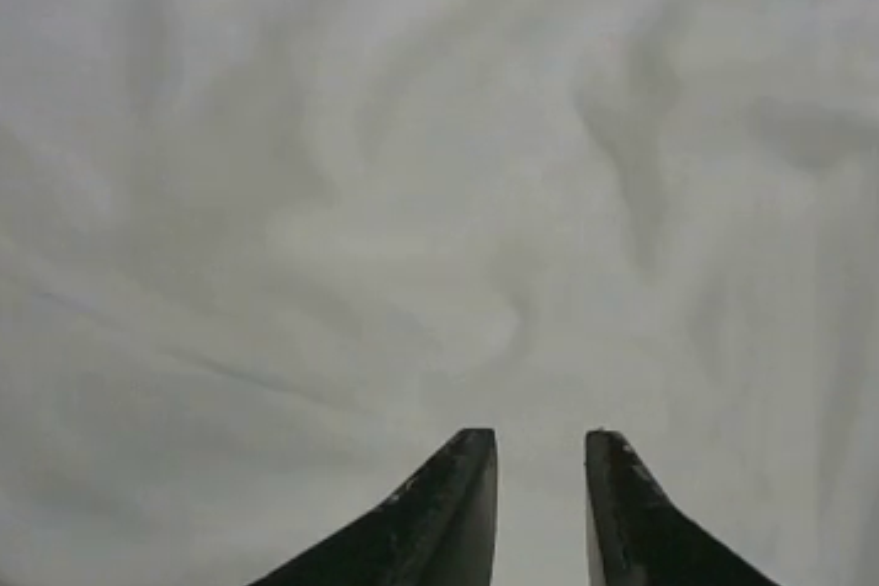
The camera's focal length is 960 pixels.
> Give me the fingertip distance to the white garment at (x=264, y=141). [mm] A rough figure will do. Spell it out.
one hundred twenty-seven millimetres
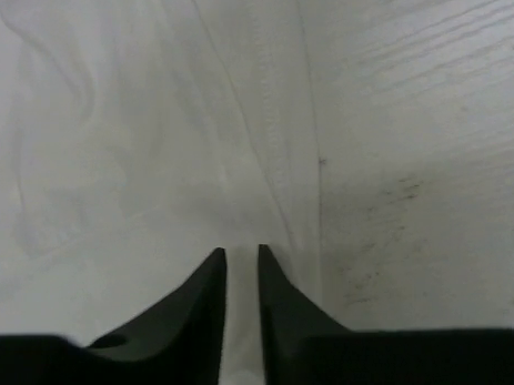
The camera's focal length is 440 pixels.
> Give me the fingertip distance to the white garment at (x=107, y=114). [mm] A rough figure will do. Spell it out.
eighty-six millimetres
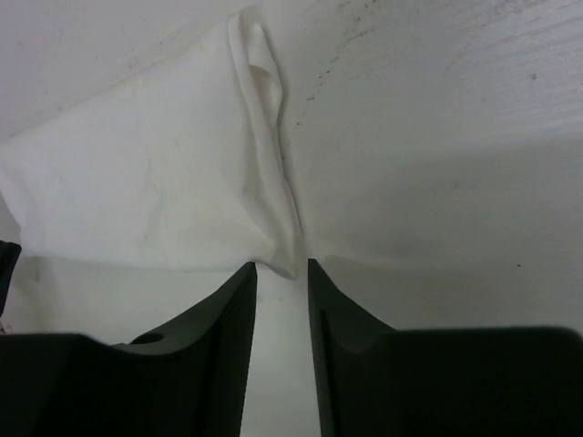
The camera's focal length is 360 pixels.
> Give me the fingertip distance to the white garment at (x=158, y=173). [mm] A rough figure will do. Spell it out.
one hundred thirteen millimetres
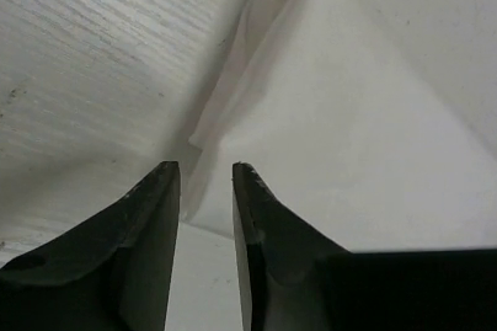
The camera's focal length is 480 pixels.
> Give me the fingertip distance to the white garment at (x=319, y=101). [mm] A rough figure will do. Spell it out.
sixty-six millimetres
